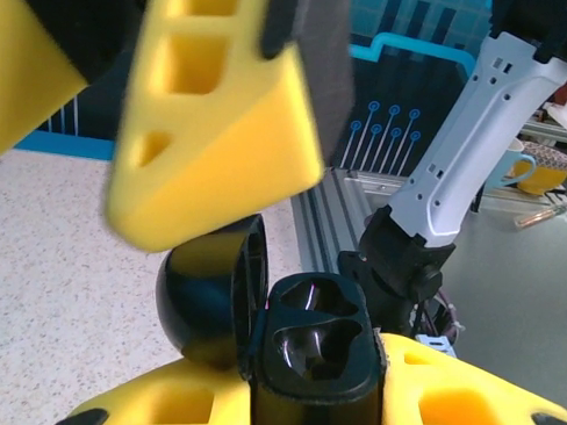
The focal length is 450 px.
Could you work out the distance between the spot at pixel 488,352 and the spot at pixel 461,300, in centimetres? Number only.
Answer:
8.0
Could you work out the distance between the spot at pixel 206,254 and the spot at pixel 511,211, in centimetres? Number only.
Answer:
85.4
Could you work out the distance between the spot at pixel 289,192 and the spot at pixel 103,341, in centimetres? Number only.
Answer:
41.7
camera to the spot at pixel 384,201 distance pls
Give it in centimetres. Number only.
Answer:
73.9
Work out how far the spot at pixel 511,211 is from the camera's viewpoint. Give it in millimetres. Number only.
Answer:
810
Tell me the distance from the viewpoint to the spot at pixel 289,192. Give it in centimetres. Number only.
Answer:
8.8
